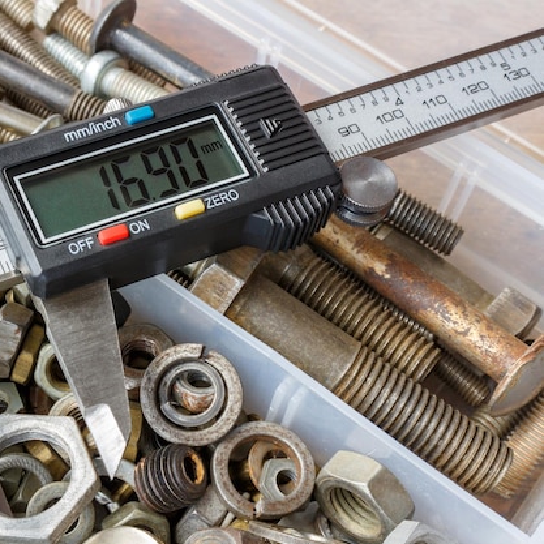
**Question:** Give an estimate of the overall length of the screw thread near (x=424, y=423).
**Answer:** Roughly 44 mm

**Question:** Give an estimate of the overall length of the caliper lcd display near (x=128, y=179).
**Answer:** Roughly 47 mm

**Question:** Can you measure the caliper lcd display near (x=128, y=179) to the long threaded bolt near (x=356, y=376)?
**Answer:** Roughly 76 mm

